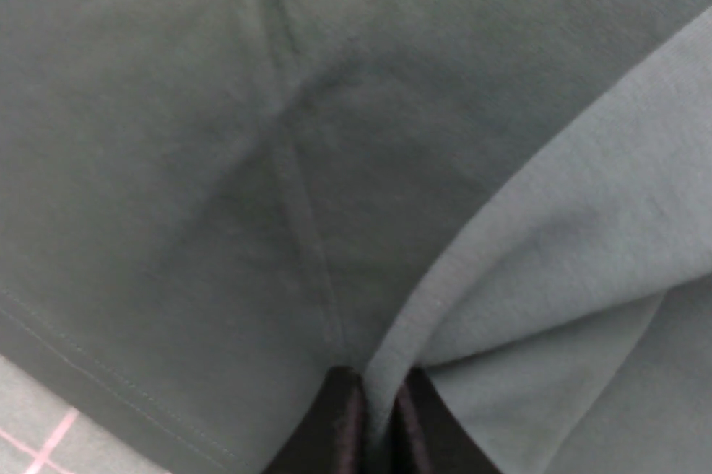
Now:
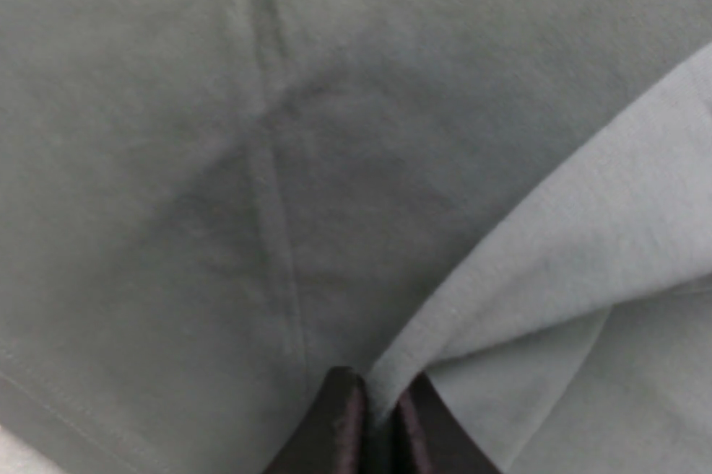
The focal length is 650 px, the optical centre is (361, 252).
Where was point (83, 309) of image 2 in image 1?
[138, 306]
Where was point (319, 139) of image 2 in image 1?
[339, 132]
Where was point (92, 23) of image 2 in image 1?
[117, 39]
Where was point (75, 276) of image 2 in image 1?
[128, 276]
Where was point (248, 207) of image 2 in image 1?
[277, 203]
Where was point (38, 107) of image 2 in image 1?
[79, 123]
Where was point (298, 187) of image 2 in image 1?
[323, 180]
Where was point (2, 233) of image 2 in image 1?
[62, 239]
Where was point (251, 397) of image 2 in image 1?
[297, 383]
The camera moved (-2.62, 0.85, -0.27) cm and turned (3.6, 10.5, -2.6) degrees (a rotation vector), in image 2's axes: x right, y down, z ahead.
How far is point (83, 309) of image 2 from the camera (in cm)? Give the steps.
Match in image 1: (138, 306)
Lens distortion: small
With the camera's turn undone = (138, 306) rotated by (-3.6, -10.5, 2.6) degrees = (-12, 340)
Shift in x = -12 - 83 = -95 px
Pixels from centre = -12 - 361 = -373 px
Depth = (focal length · move right - pixels from centre · move ahead) / shift = (650 · (-2.62) - (-373) · (-0.27)) / (-95) = (-1703 - 100.71) / (-95) = -1803.71 / (-95) = 19.0 cm
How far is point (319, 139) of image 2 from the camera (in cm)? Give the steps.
Match in image 1: (339, 132)
Lens distortion: small
With the camera's turn undone = (339, 132) rotated by (-3.6, -10.5, 2.6) degrees = (223, 168)
Shift in x = 223 - 319 = -96 px
Pixels from centre = 223 - 361 = -138 px
Depth = (focal length · move right - pixels from centre · move ahead) / shift = (650 · (-2.62) - (-138) · (-0.27)) / (-96) = (-1703 - 37.26) / (-96) = -1740.26 / (-96) = 18.1 cm
